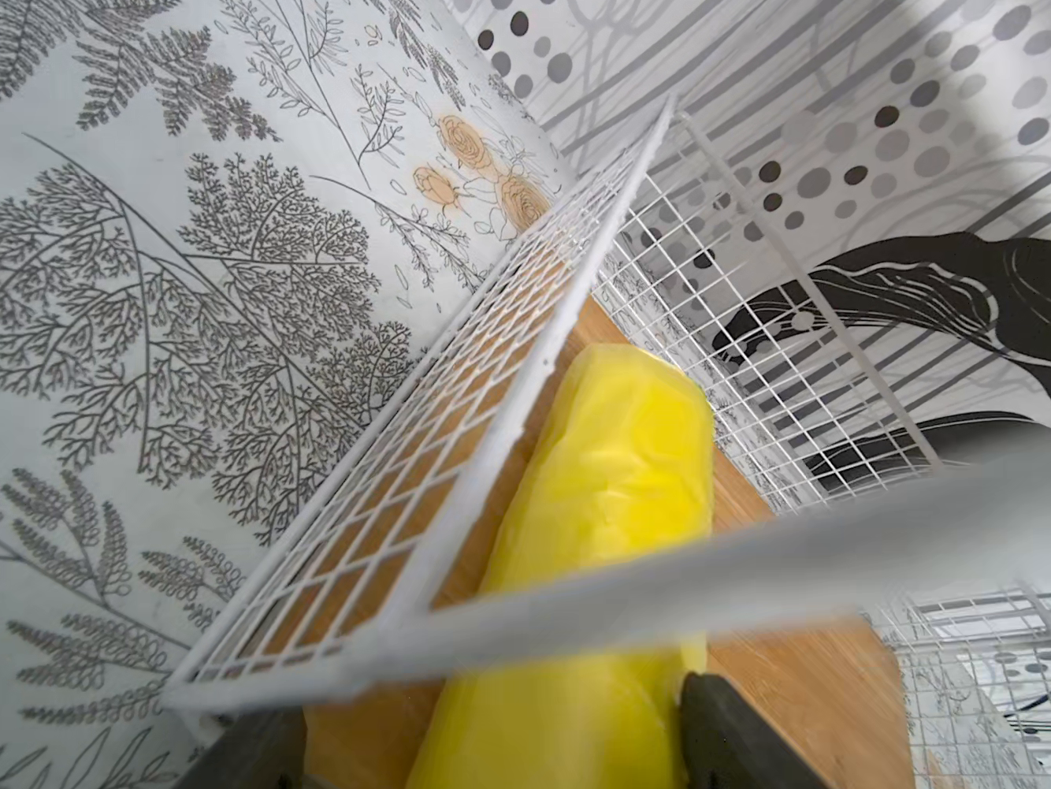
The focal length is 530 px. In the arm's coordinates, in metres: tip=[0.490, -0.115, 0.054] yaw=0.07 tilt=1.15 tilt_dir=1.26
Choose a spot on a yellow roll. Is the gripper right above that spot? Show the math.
Yellow roll: pixel (615, 478)
Spot straight below the gripper: (488, 700)
Offset right in the image ≈ 0.024 m
Offset up in the image ≈ 0.040 m
Image right, in the arm's axes = (cos(yaw), sin(yaw)) = (cos(0.07), sin(0.07)) = (0.998, 0.070)
Image up, in the arm's axes = (-sin(yaw), cos(yaw)) = (-0.070, 0.998)
Move = offset right × image right + offset up × image up = 0.024 × (0.998, 0.070) + 0.040 × (-0.070, 0.998) = (0.021, 0.042) m
New position = tip + move = (0.490, -0.115) + (0.021, 0.042) = (0.511, -0.073) m
Distance to move = √(0.021² + 0.042²) = 0.047 m
Lined up (within 0.02 m)? 0.047 ≥ 0.02, so no
